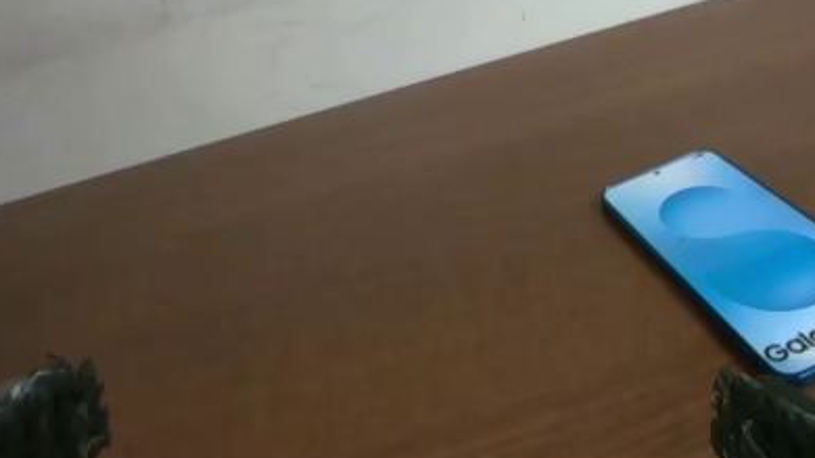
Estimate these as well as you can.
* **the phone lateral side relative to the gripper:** Right
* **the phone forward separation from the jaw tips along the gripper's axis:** 6.6in
